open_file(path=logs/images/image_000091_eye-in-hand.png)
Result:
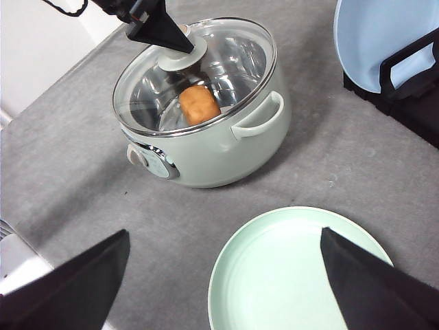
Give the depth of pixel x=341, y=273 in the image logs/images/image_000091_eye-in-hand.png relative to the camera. 10.6 centimeters
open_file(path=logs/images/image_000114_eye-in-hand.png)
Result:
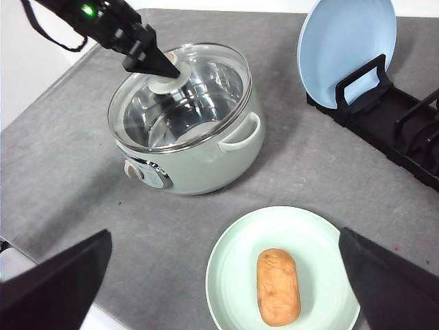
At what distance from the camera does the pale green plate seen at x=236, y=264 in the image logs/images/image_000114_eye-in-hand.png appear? 44.3 centimeters
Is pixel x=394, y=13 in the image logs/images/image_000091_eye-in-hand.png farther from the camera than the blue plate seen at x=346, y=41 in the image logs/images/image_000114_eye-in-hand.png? no
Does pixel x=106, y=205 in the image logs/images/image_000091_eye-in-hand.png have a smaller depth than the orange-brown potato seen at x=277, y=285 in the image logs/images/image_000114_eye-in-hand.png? no
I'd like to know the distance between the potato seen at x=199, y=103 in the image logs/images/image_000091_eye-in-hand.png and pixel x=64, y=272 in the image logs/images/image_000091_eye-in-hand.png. 38.3 centimeters
